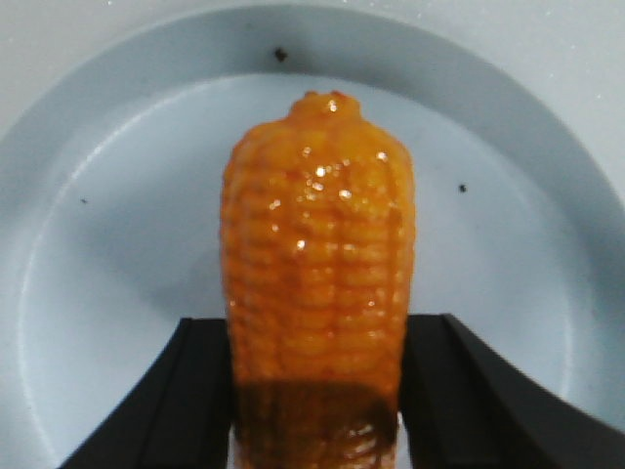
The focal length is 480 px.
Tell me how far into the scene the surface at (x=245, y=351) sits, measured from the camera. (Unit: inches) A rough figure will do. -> about 4 in
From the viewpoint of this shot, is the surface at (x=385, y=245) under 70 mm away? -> no
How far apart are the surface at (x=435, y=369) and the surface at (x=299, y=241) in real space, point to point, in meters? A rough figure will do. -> about 0.04 m
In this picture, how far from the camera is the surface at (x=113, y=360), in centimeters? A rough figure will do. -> about 14 cm
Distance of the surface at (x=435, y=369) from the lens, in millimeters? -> about 93 mm
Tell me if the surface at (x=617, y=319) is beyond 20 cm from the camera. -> no
